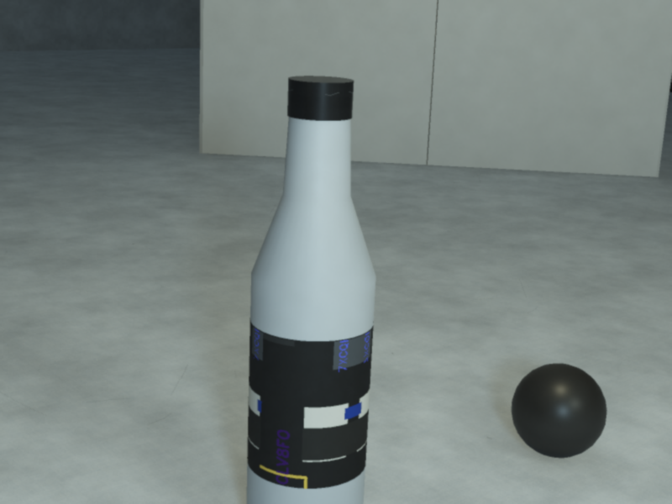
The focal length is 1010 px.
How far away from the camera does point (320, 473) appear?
481 millimetres

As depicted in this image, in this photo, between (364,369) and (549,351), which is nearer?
(364,369)

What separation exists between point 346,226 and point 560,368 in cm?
20.6

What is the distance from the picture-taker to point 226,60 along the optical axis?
1.523 meters

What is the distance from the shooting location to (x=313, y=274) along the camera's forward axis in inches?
17.98

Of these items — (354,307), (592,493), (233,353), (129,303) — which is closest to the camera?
(354,307)

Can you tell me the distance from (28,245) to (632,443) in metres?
0.643

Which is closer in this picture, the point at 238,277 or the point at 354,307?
the point at 354,307

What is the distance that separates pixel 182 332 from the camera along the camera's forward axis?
79.8 cm

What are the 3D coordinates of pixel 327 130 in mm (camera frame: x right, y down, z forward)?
(-4, -54, 453)

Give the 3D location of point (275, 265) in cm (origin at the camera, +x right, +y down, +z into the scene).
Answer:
(-2.8, 0.6, 46.3)

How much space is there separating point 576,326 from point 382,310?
16.5 cm

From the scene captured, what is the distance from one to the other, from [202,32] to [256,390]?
1132 millimetres

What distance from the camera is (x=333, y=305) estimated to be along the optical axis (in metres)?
0.459

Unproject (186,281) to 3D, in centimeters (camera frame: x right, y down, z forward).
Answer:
(-13.8, 2.7, 92.6)

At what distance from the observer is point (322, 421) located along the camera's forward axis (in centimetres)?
47.3

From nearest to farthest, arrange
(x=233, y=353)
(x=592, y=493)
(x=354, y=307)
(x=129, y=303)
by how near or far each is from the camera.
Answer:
(x=354, y=307), (x=592, y=493), (x=233, y=353), (x=129, y=303)

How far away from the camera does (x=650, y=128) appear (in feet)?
4.961

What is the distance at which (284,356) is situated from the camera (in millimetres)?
467

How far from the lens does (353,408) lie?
1.577 feet

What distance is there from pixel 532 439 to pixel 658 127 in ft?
3.375

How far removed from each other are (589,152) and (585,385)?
99.0 cm

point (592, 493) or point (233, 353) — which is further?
point (233, 353)
